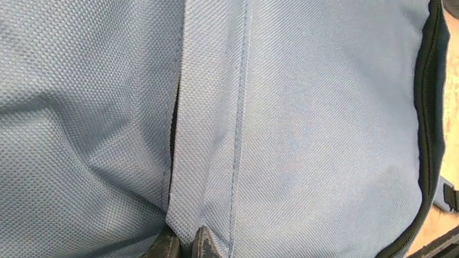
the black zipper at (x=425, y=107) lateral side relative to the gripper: right
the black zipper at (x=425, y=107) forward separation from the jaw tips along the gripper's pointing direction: 0.13 m
